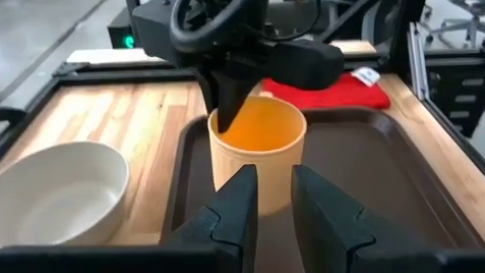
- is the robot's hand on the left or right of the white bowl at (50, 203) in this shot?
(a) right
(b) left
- (a)
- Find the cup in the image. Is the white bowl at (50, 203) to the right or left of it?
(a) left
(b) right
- (a)
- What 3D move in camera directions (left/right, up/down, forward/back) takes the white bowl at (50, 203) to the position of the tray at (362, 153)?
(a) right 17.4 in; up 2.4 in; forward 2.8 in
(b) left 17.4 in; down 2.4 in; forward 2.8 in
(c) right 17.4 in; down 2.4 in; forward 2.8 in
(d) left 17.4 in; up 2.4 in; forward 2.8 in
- (a)
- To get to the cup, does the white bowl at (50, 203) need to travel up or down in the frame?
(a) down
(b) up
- (b)
